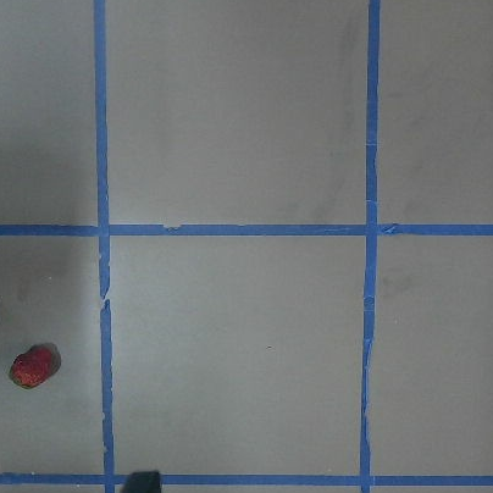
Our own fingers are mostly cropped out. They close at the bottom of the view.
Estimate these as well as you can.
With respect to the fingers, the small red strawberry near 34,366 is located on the left.
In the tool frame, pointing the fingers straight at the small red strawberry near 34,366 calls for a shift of 24.1 cm to the left and 5.7 cm down.
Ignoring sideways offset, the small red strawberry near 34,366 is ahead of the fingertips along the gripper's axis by 33.8 cm.
